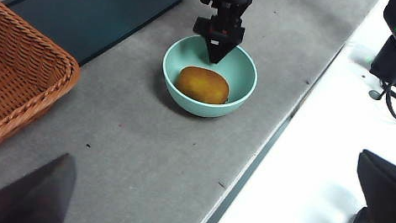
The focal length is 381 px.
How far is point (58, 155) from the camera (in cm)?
42.2
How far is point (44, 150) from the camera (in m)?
0.422
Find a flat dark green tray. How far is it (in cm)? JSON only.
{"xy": [98, 3], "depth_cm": 59.3}
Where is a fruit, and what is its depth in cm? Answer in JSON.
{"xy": [202, 83], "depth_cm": 47.7}
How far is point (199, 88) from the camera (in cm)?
47.6
